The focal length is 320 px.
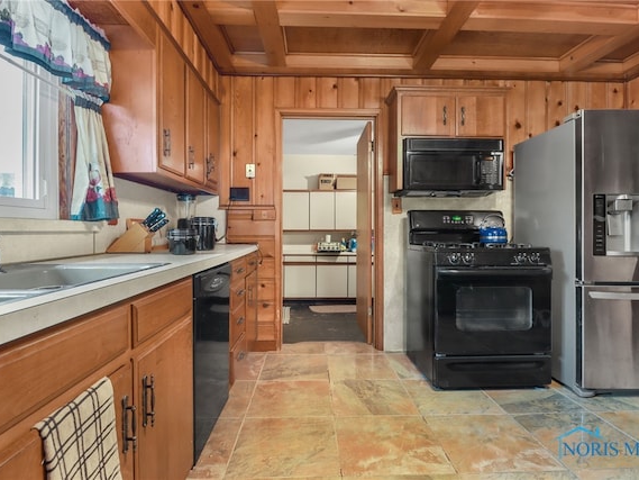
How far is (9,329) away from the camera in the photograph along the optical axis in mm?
504

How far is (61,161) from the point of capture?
1.44 meters

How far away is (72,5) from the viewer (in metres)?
1.32

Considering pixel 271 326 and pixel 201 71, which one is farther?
pixel 271 326

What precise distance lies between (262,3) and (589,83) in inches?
111

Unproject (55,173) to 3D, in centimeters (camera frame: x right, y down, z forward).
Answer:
(-118, -30, 142)

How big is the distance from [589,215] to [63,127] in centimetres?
282

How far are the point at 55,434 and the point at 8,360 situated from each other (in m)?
0.17

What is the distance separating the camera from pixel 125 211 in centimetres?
189

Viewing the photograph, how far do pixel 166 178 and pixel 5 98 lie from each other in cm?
71

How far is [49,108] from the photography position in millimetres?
1410

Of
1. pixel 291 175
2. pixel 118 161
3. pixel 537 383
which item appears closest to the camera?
pixel 118 161

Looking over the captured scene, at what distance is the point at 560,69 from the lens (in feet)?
8.59

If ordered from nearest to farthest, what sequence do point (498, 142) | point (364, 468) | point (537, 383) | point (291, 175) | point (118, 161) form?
point (364, 468) → point (118, 161) → point (537, 383) → point (498, 142) → point (291, 175)

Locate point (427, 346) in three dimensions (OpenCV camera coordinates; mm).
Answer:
(712, 705, 2123)

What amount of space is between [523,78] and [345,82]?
1.51 m

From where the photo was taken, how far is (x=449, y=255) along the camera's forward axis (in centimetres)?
200

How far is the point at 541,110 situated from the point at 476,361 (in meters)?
2.19

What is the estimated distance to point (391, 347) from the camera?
2.70 metres

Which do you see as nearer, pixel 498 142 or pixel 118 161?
pixel 118 161

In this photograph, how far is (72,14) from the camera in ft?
4.32

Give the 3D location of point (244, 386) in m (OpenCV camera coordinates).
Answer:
(-0.48, 0.93, 2.05)

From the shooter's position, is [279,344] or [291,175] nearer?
[279,344]
